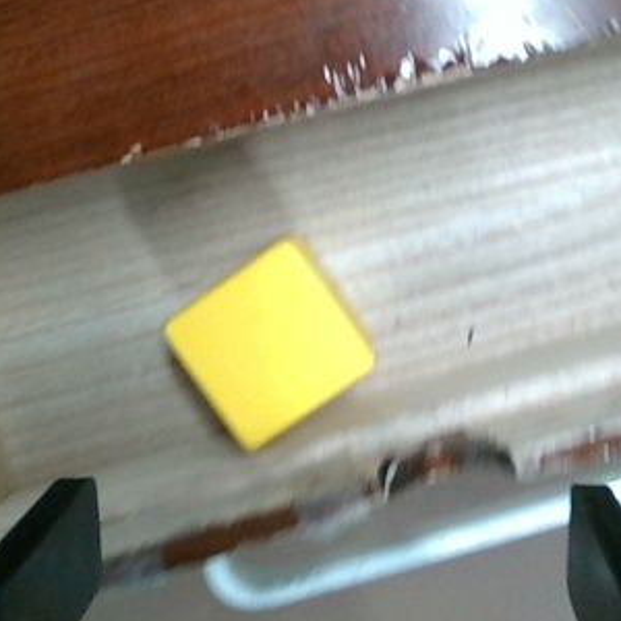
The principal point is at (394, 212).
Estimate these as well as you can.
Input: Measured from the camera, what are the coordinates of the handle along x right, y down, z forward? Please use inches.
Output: -1.3, 4.8, 10.6
